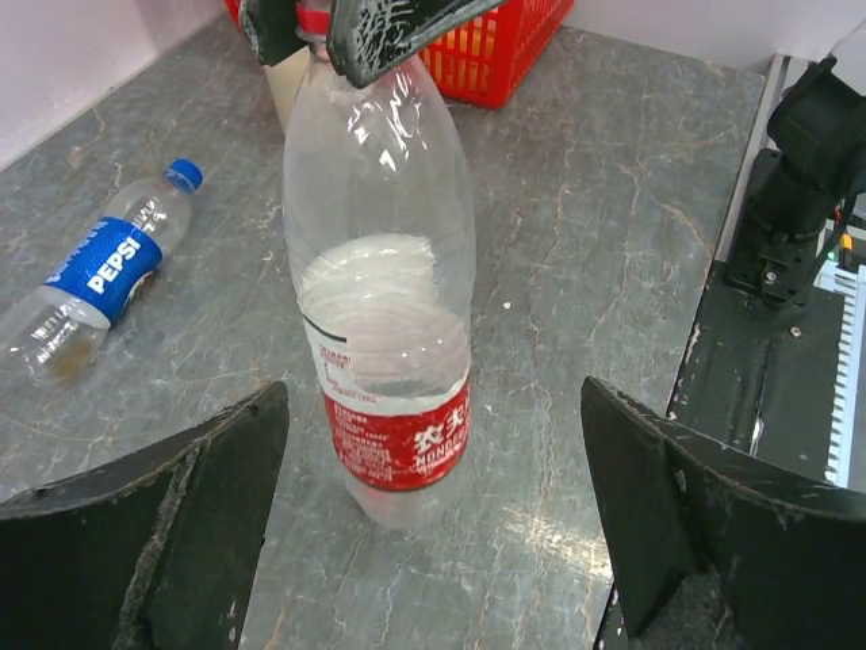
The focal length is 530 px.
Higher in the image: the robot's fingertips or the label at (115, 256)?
the label at (115, 256)
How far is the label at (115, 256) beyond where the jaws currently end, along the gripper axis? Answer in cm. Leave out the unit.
24.0
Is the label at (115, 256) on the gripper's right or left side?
left
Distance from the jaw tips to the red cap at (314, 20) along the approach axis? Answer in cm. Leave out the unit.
6.3
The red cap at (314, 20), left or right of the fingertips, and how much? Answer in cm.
left by 3.0
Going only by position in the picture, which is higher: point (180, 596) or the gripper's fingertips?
the gripper's fingertips
